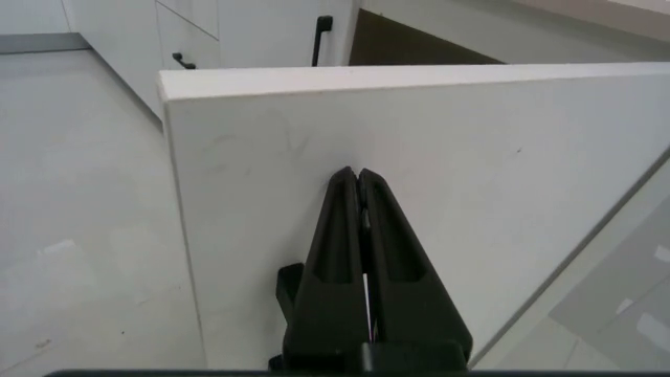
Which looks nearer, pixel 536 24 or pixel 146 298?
pixel 536 24

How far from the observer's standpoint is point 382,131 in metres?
0.113

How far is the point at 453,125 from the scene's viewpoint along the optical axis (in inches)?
5.01

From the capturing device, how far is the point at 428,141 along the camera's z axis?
127 mm

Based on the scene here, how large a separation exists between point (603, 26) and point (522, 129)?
254mm

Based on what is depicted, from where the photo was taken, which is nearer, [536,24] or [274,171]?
[274,171]

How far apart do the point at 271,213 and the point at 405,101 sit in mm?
57

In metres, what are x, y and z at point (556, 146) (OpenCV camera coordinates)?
(0.114, -0.022, 0.172)

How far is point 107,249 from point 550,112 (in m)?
1.020

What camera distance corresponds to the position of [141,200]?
103.1cm

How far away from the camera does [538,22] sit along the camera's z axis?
341 mm

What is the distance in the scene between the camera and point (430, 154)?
131 mm

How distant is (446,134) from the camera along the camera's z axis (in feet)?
0.421

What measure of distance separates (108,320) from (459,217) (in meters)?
0.850

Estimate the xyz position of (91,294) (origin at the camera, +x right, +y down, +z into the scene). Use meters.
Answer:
(-0.558, 0.242, 0.783)

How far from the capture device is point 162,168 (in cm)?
114.0

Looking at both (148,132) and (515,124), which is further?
(148,132)

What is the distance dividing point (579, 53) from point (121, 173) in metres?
1.218

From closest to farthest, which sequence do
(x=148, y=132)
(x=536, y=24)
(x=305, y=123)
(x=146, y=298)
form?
(x=305, y=123), (x=536, y=24), (x=146, y=298), (x=148, y=132)

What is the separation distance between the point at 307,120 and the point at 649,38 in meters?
0.350

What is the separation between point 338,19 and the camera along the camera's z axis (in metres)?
0.540

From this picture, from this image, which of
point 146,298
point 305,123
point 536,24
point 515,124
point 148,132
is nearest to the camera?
point 305,123

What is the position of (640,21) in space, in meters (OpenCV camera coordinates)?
(0.255, -0.141, 0.281)
